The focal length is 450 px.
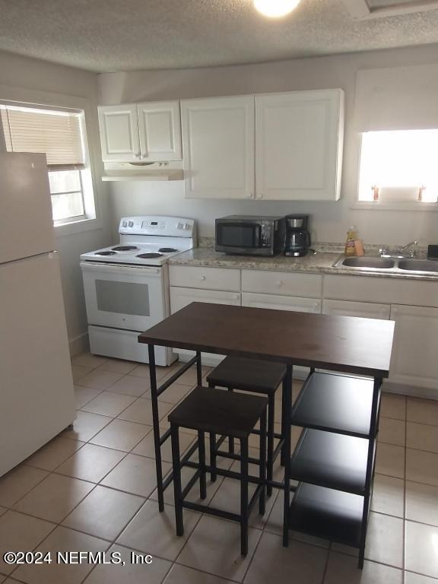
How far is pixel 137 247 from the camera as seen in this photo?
400cm

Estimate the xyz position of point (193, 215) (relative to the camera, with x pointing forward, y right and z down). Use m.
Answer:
(3.94, -0.22, -0.67)

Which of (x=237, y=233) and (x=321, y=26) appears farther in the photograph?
(x=237, y=233)

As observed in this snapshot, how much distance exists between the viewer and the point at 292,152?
10.4 feet

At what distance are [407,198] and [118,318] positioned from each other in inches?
94.3

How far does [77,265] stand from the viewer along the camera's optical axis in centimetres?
386

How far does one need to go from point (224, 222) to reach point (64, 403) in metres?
1.72

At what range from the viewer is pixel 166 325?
6.70 feet

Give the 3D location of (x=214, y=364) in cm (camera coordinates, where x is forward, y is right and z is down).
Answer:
(363, -4, 59)

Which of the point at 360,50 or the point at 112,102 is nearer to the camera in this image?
the point at 360,50

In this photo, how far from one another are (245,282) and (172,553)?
1.88m

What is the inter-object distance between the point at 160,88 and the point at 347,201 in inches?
70.4

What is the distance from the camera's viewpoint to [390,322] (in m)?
2.04

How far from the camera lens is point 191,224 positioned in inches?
152

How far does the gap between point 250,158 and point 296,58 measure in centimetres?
80

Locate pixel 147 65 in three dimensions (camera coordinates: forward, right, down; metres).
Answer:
(3.49, -0.56, -1.75)

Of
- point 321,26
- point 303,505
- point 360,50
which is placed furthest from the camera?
point 360,50

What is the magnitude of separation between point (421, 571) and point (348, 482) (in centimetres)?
47

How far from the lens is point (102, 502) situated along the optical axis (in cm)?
221

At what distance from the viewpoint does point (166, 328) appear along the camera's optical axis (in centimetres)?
200

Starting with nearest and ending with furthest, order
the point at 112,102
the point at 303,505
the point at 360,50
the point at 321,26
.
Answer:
the point at 303,505 → the point at 321,26 → the point at 360,50 → the point at 112,102

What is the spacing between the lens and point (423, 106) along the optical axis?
9.98 feet

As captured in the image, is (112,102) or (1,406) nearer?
(1,406)
